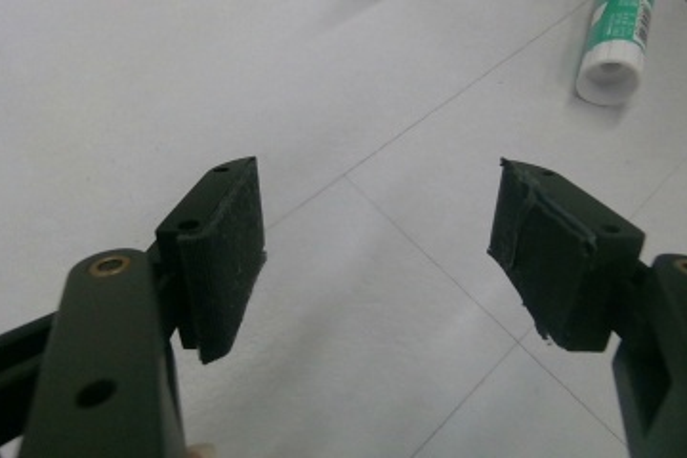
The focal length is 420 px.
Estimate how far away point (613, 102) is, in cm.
19.2
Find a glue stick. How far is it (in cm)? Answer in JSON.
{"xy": [615, 48], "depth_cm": 17.9}
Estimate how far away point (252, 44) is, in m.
0.21
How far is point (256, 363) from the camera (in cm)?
13.9
